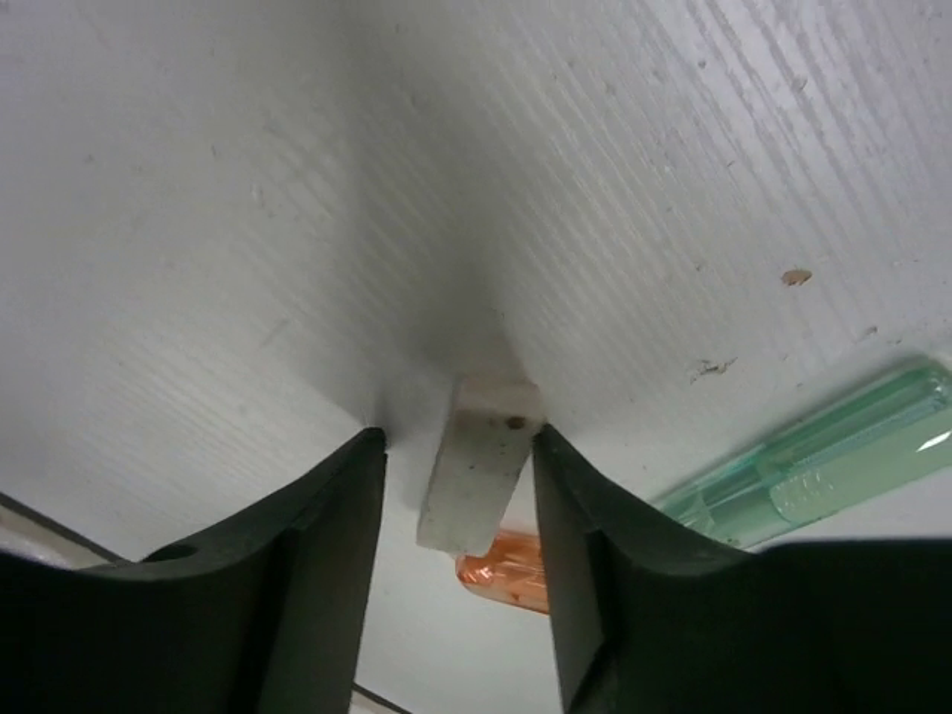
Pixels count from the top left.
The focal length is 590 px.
What width must the gripper clear to close on the small white block (m)? -> Close to 0.021 metres.
